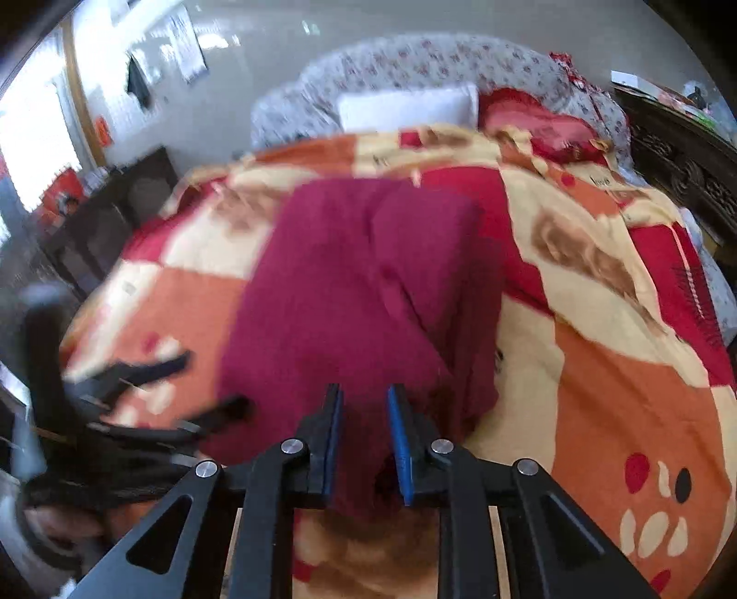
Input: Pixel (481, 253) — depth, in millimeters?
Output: Around 178 mm
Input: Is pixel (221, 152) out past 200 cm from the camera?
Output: No
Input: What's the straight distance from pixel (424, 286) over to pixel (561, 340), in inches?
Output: Around 5.1 in
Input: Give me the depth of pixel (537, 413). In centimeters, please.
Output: Around 15.7 cm
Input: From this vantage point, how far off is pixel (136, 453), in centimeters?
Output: Around 9.8 cm
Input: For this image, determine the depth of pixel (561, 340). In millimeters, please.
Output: Around 176 mm
